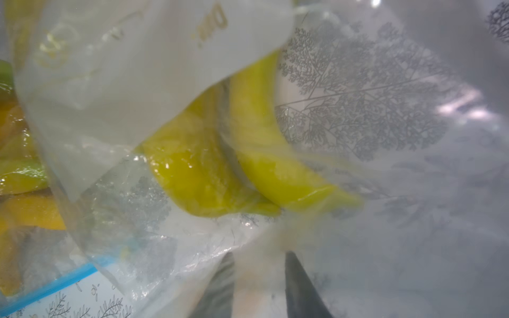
(1) How far above or below the gripper's pointing line is the blue zip strip in the wrist camera image (m)? No need to be exact. Answer in a sentence.
Solution: Shift 0.09 metres down to line up.
(2) Is the blue zip strip on the gripper's right or left side? Tell me briefly.
Solution: left
(3) How far forward is the blue zip strip, measured from the fingertips along where the gripper points (m)? No need to be exact. Tell me briefly.
Solution: Something like 0.05 metres.
